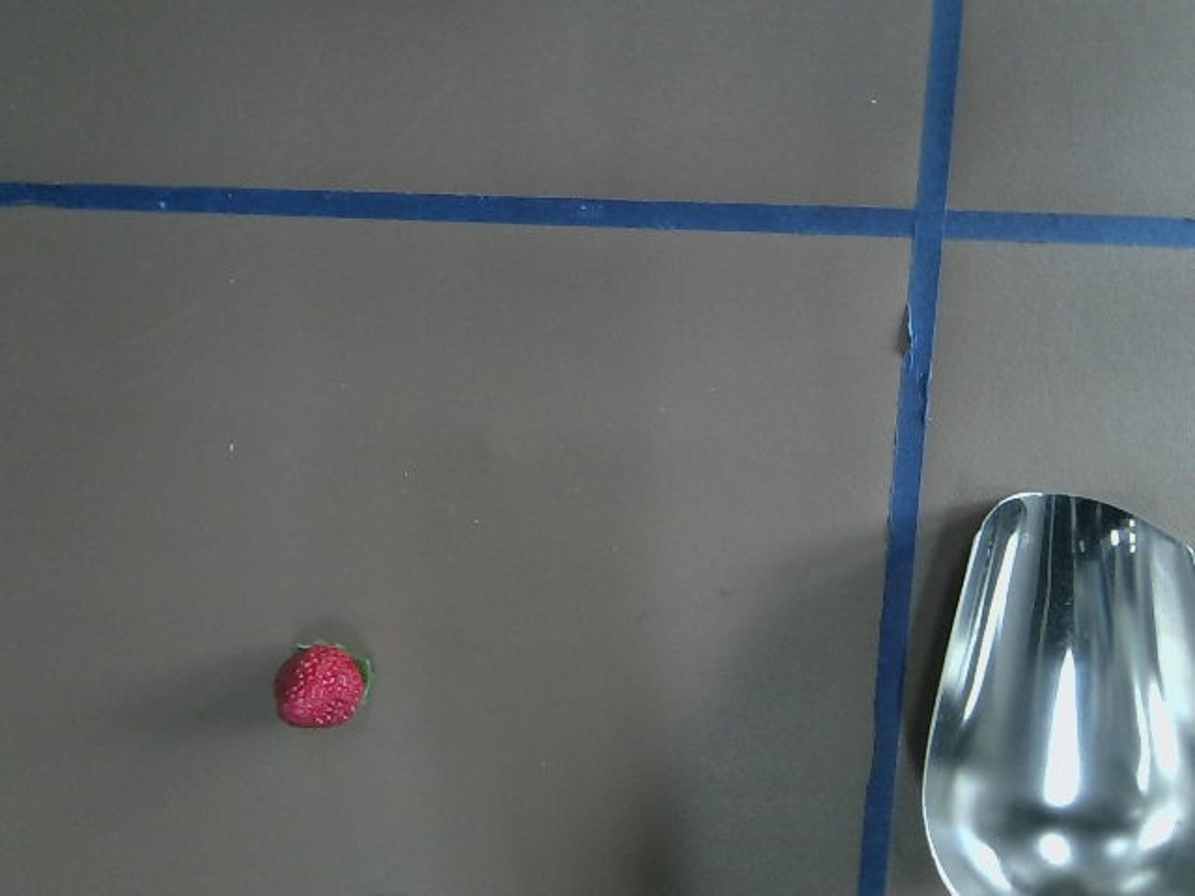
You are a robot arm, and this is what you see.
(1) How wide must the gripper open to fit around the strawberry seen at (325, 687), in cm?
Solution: about 3.3 cm
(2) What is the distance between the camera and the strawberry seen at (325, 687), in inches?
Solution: about 12.5 in
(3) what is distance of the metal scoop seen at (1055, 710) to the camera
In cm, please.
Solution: about 29.3 cm
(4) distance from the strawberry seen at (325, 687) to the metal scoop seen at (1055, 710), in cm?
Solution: about 25.7 cm
